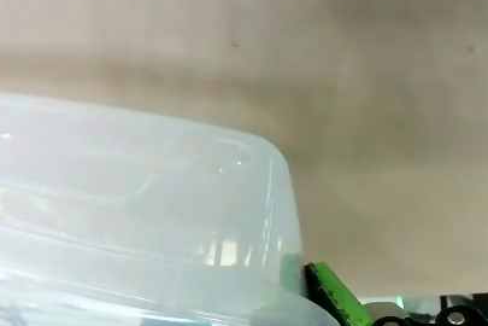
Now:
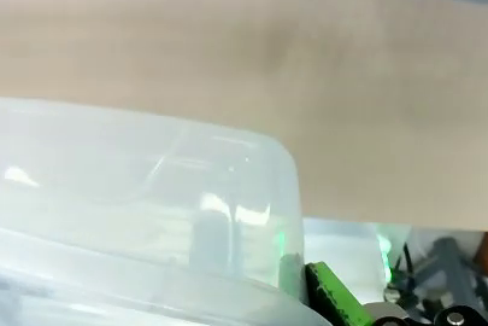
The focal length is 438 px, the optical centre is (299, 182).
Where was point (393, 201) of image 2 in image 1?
[390, 270]
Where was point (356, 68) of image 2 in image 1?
[272, 56]
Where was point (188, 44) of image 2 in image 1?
out of view
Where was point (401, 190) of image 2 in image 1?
[402, 254]
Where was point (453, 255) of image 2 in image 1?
out of view
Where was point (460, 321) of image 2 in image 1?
on the gripper
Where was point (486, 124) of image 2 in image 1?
out of view
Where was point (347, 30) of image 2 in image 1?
out of view
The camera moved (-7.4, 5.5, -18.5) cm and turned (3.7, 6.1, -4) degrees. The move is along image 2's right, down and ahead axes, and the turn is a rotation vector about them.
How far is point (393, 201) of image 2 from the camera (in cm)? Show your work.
Same point in image 1: (390, 270)
Lens distortion: small
With the camera's turn undone = (390, 270) rotated by (-3.7, -6.1, 4) degrees = (336, 303)
Shift in y = 303 − 201 = 102 px
Pixels from centre = 303 − 182 = 121 px
Depth = (focal length × move down − pixels from centre × move ahead) ÷ shift = (438 × 5.5 − 121 × (-18.5)) ÷ 102 = (2409 − (-2238.5)) ÷ 102 = 4647.5 ÷ 102 = 45.6 cm
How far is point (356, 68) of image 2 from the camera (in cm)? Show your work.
Same point in image 1: (272, 56)
Lens distortion: small
With the camera's turn undone = (272, 56) rotated by (-3.7, -6.1, 4) degrees = (233, 82)
Shift in x = 233 − 356 = -123 px
Pixels from centre = 233 − 299 = -66 px
Depth = (focal length × move right − pixels from centre × move ahead) ÷ shift = (438 × (-7.4) − (-66) × (-18.5)) ÷ (-123) = (-3241.2 − 1221) ÷ (-123) = -4462.2 ÷ (-123) = 36.3 cm
